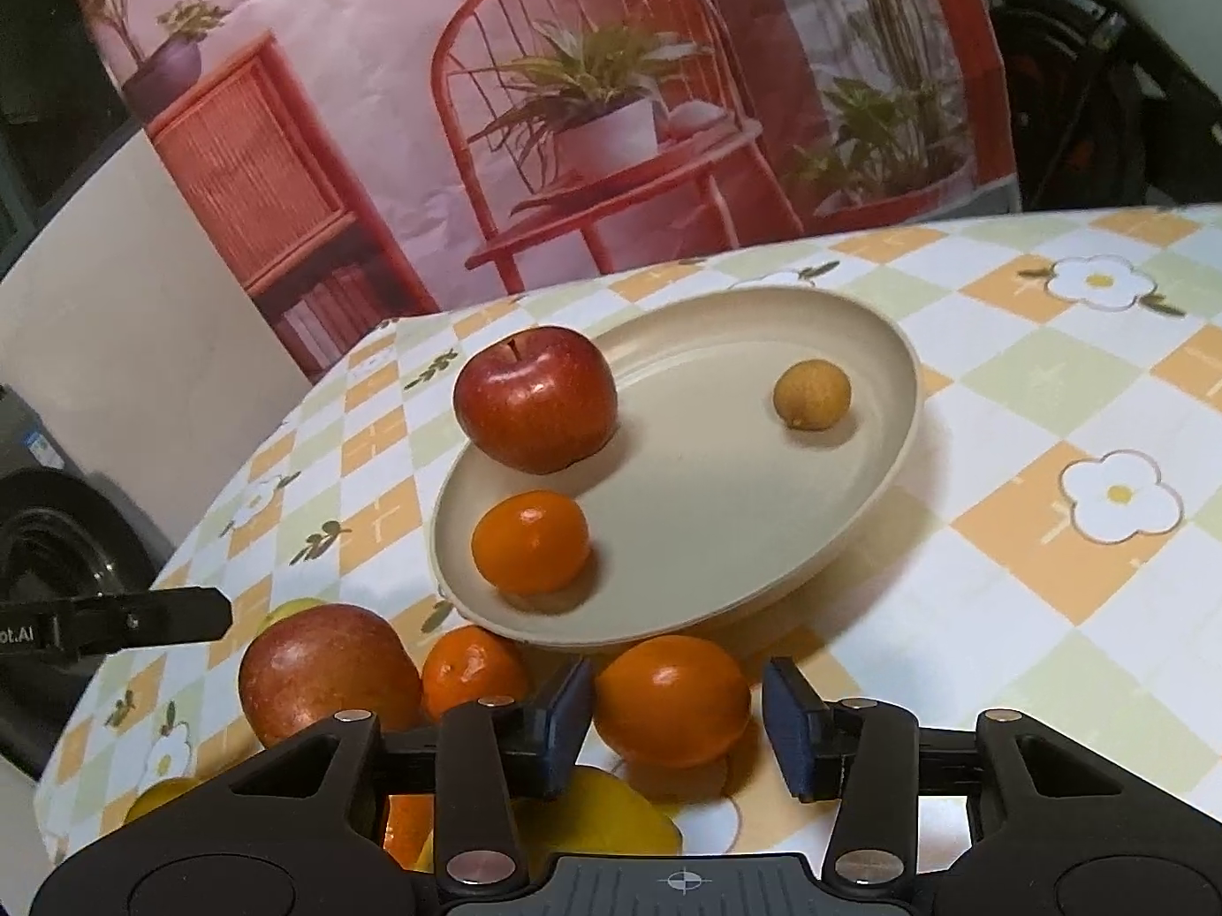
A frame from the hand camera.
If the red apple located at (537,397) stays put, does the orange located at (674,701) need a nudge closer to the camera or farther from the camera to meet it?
Farther.

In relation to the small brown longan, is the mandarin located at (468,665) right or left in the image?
Left.

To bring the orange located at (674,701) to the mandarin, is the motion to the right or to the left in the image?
Left.

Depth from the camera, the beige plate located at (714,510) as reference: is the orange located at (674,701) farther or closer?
Closer.

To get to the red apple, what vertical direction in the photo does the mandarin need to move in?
Up.

